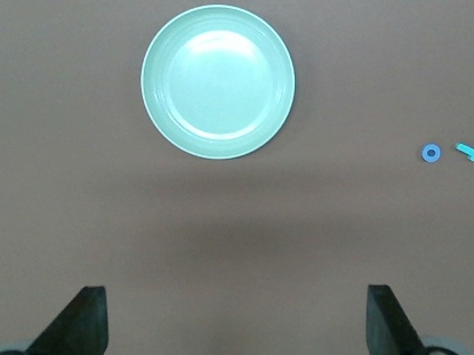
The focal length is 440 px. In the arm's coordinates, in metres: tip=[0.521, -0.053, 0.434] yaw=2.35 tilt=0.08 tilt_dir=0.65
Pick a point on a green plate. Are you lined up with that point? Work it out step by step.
Green plate: at (218, 83)
Where the gripper would land: (261, 122)
Gap right in the image ≈ -0.056 m
Gap up in the image ≈ 0.051 m
Image right, in the arm's axes = (cos(yaw), sin(yaw)) = (cos(2.35), sin(2.35)) = (-0.703, 0.711)
Image up, in the arm's axes = (-sin(yaw), cos(yaw)) = (-0.711, -0.703)
Move = gap right × image right + gap up × image up = -0.056 × (-0.703, 0.711) + 0.051 × (-0.711, -0.703) = (0.003, -0.076) m
Goal = tip + move = (0.521, -0.053) + (0.003, -0.076) = (0.524, -0.129) m
Distance to move = √(0.003² + (-0.076)²) = 0.076 m
Lined up (within 0.02 m)? 0.076 ≥ 0.02, so no
